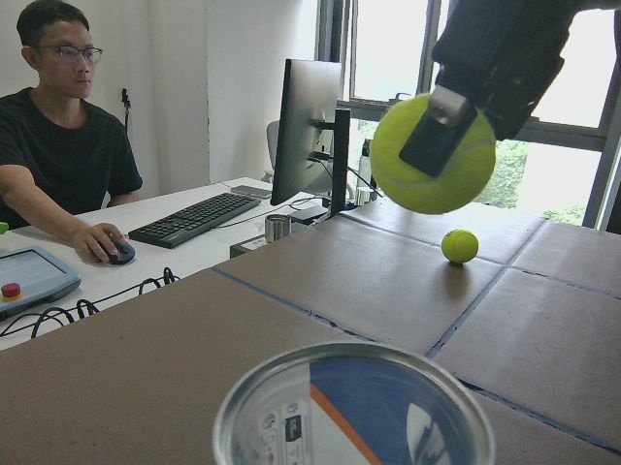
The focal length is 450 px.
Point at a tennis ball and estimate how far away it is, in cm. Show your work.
Pixel: (460, 244)
Edges: (441, 246), (477, 246)
Apparent span = 477 - 441 = 36 px
True span ≈ 6.4 cm
Depth = focal length × true span / apparent span = 450 × 6.4 / 36 = 80.0 cm
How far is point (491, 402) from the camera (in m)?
0.509
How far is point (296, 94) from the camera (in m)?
0.983
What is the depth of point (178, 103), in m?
2.374
